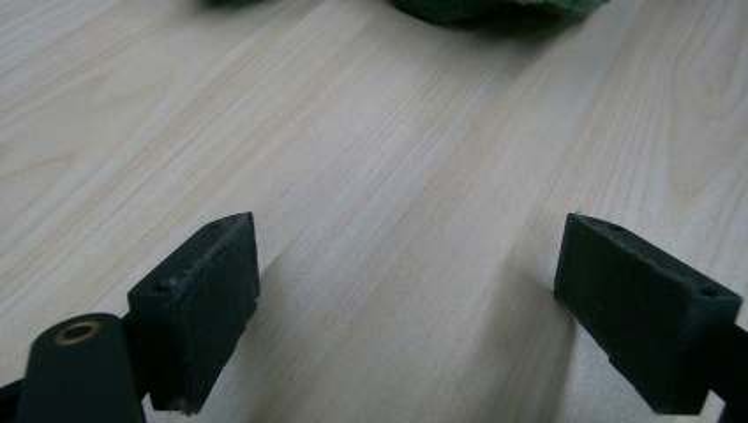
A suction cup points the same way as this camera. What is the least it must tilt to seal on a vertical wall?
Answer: 62 deg
